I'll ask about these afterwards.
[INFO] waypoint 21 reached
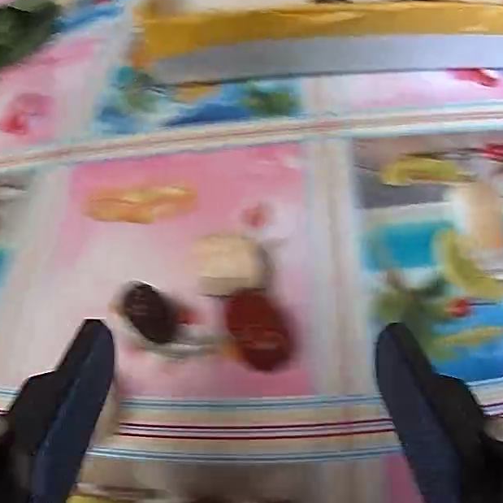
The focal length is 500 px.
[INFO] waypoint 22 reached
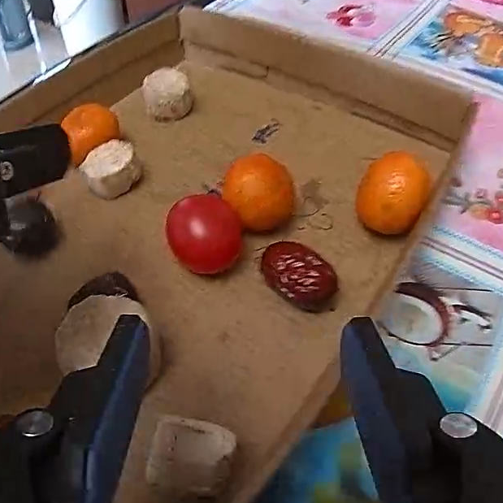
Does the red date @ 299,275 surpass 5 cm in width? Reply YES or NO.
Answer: NO.
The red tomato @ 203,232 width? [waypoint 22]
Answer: About 3.0 cm.
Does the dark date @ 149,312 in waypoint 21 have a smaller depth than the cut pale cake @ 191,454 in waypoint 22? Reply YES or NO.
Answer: NO.
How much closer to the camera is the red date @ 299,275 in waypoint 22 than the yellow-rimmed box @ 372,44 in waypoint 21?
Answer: 7.7 cm.
